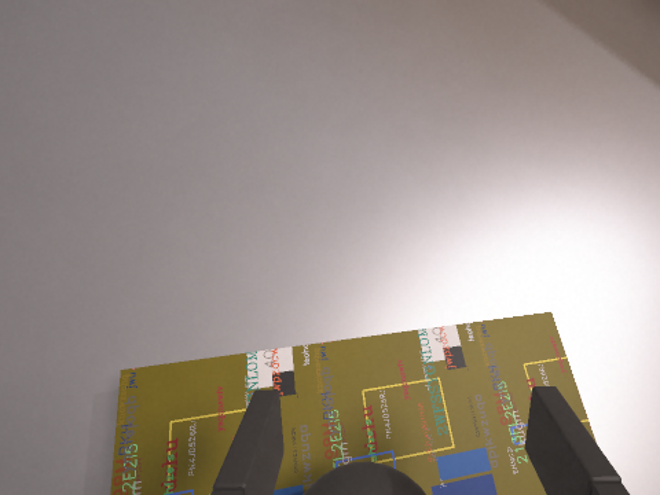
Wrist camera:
- How far in the gripper's pointing direction does the spot at pixel column 345, row 373 lie beyond the fingertips? Reply in plain English.
- Still 6.6 cm.
- how far forward along the tool axis is the spot at pixel column 307, row 481 relative to the finger tips
Reply in plain English.
- It's 3.6 cm.
- Aligning with the spot at pixel column 307, row 481. Lateral correction? Vertical correction? Reply in plain English.
- About 3.7 cm left and 5.9 cm down.
- Right or left: which way to slide the gripper toward the spot at pixel column 345, row 373? Reply in plain English.
- Left, no doubt.
